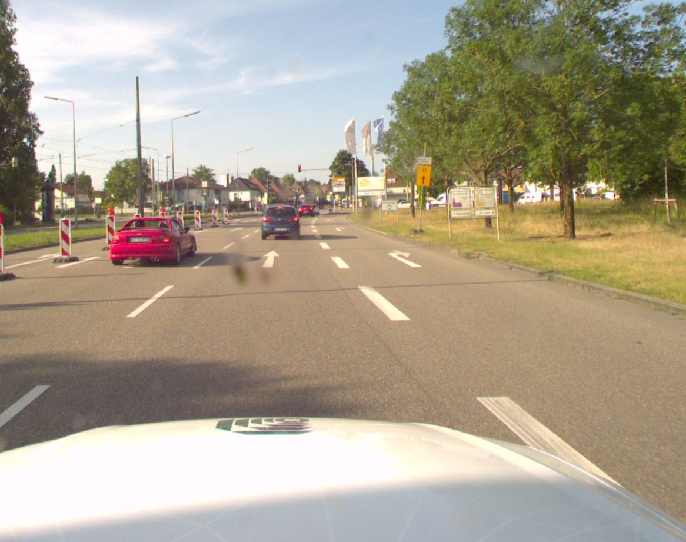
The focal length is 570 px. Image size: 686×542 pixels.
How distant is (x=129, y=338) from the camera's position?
6.42m

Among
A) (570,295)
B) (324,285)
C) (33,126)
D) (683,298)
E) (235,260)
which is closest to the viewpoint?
(683,298)

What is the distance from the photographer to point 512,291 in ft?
34.2

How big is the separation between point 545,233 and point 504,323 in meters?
18.9

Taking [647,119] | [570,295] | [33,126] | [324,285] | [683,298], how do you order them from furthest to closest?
1. [33,126]
2. [647,119]
3. [324,285]
4. [570,295]
5. [683,298]

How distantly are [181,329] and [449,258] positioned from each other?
10512 millimetres

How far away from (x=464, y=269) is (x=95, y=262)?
9553 mm

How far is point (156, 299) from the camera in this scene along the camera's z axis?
9.04m

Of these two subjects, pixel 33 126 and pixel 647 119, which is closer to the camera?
pixel 647 119

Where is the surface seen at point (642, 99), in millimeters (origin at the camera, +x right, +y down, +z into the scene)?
(9132, -5368, 18980)

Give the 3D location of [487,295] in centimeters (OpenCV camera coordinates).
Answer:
(228, 34, 1001)

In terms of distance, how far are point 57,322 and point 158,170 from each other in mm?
61079

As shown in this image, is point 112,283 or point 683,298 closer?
point 683,298

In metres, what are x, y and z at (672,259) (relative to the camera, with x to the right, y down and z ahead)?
(7.25, -0.36, 14.29)

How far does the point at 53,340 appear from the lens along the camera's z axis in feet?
20.5

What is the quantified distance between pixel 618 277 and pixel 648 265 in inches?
105

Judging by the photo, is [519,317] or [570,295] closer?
[519,317]

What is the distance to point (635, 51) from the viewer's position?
18806mm

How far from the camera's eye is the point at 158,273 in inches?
506

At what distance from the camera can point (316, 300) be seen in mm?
9196

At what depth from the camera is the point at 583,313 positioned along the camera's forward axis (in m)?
8.47

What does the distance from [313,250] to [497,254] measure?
565 cm

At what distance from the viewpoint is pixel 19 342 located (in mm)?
6077
